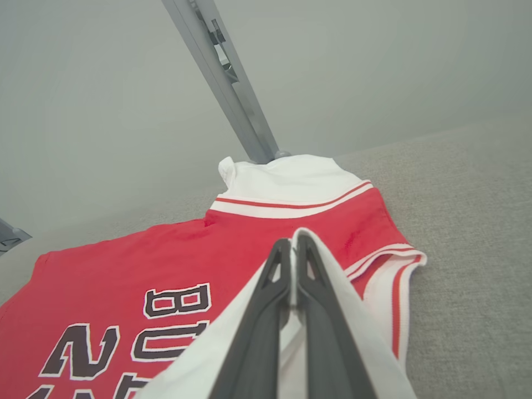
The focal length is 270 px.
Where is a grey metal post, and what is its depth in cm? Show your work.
Position in the image: (224, 77)
Endpoints: (208, 84), (241, 66)
Span in pixels = √((241 - 208)² + (84 - 66)²) = 38 px
Physical span ≈ 7.5 cm
Depth = focal length · physical span / span in pixels = 270 · 7.5 / 38 = 53.3 cm
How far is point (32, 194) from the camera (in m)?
0.838
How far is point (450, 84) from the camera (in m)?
0.476
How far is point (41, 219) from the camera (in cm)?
93.5
